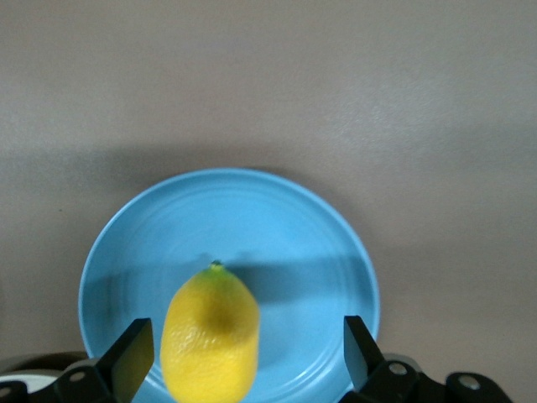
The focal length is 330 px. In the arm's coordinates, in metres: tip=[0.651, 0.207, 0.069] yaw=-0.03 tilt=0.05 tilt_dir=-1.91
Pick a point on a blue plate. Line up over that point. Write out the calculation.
Blue plate: pixel (294, 243)
Going straight down, the gripper lands at: (253, 290)
Gap right in the picture ≈ 0.027 m
Gap up in the picture ≈ 0.022 m
Picture right, in the arm's axes = (cos(yaw), sin(yaw)) = (cos(-0.03), sin(-0.03)) = (1.000, -0.030)
Picture up, in the arm's axes = (-sin(yaw), cos(yaw)) = (0.030, 1.000)
Move = gap right × picture right + gap up × picture up = 0.027 × (1.000, -0.030) + 0.022 × (0.030, 1.000) = (0.028, 0.021) m
Target = tip + move = (0.651, 0.207) + (0.028, 0.021) = (0.679, 0.228) m
Length of the move = √(0.028² + 0.021²) = 0.035 m
Lined up before the move (within 0.02 m)? 0.035 ≥ 0.02, so no
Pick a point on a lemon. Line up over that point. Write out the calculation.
Lemon: pixel (211, 335)
Going straight down, the gripper lands at: (253, 290)
Gap right in the picture ≈ -0.022 m
Gap up in the picture ≈ -0.013 m
Picture right, in the arm's axes = (cos(yaw), sin(yaw)) = (cos(-0.03), sin(-0.03)) = (1.000, -0.030)
Picture up, in the arm's axes = (-sin(yaw), cos(yaw)) = (0.030, 1.000)
Move = gap right × picture right + gap up × picture up = -0.022 × (1.000, -0.030) + (-0.013) × (0.030, 1.000) = (-0.022, -0.012) m
Target = tip + move = (0.651, 0.207) + (-0.022, -0.012) = (0.629, 0.195) m
Length of the move = √((-0.022)² + (-0.012)²) = 0.025 m
Lined up before the move (within 0.02 m)? 0.025 ≥ 0.02, so no
